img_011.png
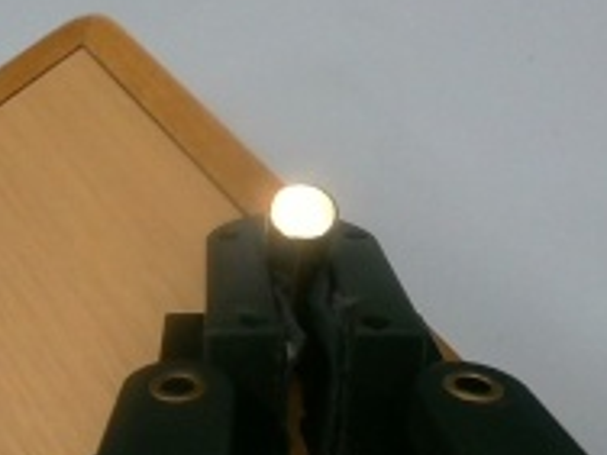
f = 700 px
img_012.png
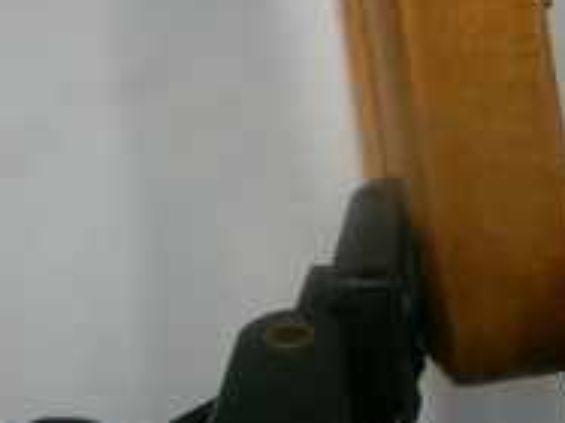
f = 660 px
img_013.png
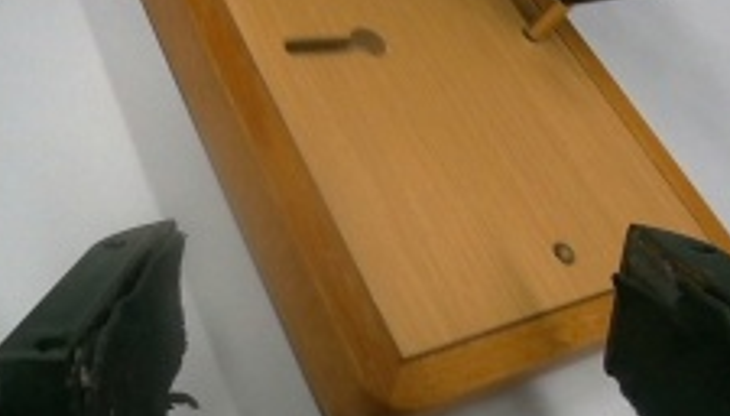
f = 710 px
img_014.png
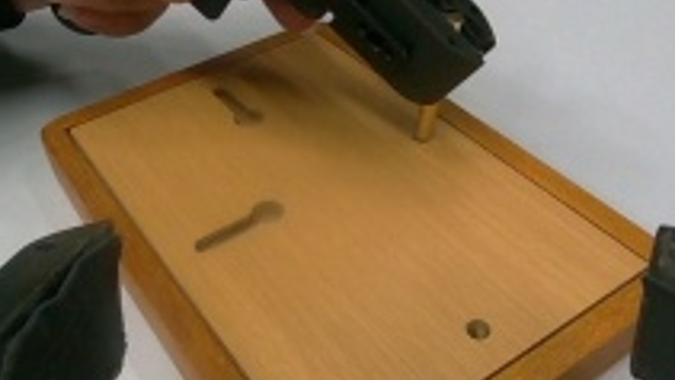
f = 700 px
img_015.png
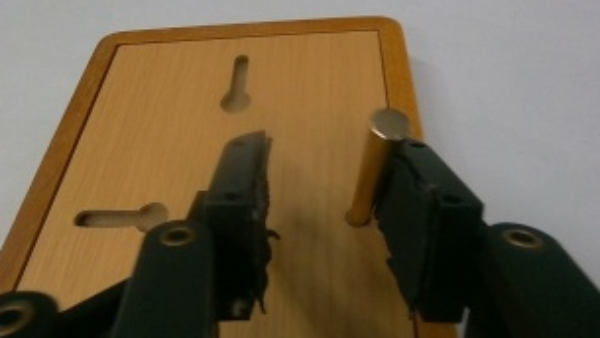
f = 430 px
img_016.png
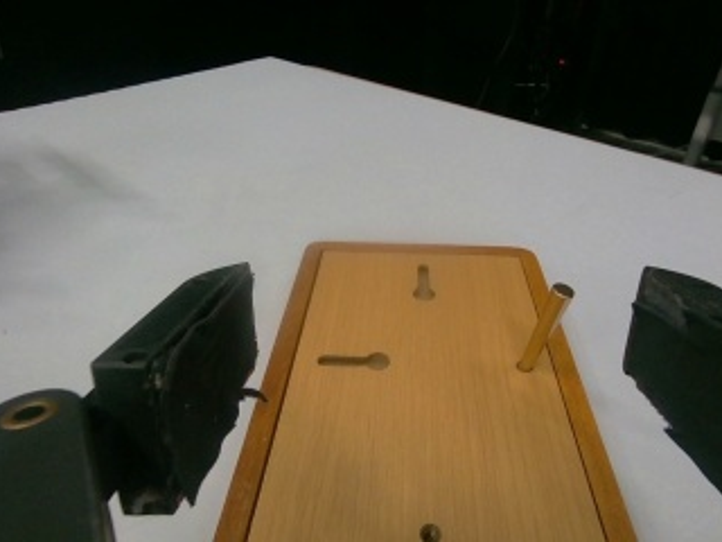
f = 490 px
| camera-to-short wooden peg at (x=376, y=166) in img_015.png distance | 8.4cm |
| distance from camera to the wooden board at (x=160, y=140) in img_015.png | 13.6cm |
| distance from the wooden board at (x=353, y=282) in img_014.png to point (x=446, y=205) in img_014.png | 3.9cm |
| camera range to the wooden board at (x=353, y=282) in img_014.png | 18.0cm |
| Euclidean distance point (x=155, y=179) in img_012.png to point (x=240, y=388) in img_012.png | 13.9cm |
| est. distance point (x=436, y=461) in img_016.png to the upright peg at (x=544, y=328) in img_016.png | 6.0cm |
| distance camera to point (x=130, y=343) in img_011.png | 9.8cm |
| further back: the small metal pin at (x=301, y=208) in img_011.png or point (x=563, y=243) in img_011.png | point (x=563, y=243) in img_011.png |
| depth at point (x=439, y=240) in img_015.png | 7.1cm |
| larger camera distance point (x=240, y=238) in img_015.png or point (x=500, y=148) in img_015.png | point (x=500, y=148) in img_015.png |
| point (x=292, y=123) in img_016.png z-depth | 47.5cm |
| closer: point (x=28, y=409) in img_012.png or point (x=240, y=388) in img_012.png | point (x=240, y=388) in img_012.png |
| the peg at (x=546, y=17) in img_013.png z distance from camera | 20.1cm |
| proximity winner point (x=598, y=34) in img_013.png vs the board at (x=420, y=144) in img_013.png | the board at (x=420, y=144) in img_013.png |
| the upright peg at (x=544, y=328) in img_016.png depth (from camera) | 17.1cm |
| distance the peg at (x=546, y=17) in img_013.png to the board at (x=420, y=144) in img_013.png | 6.4cm |
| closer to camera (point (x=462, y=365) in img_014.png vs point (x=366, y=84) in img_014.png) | point (x=462, y=365) in img_014.png |
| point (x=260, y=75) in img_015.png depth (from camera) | 14.9cm |
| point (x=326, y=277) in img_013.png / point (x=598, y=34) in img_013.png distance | 16.7cm |
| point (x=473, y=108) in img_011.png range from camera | 22.4cm |
